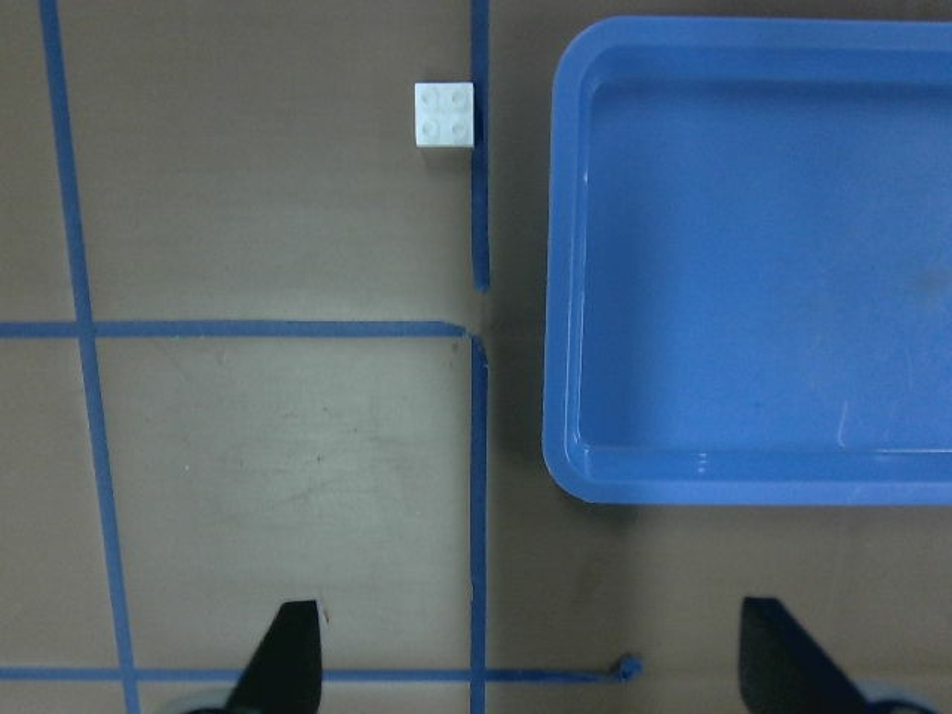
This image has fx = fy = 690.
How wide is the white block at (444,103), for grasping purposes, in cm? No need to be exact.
About 3 cm
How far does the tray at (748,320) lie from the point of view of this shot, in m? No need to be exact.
About 0.42 m
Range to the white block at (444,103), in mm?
About 376 mm
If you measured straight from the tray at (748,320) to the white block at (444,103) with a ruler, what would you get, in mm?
About 222 mm
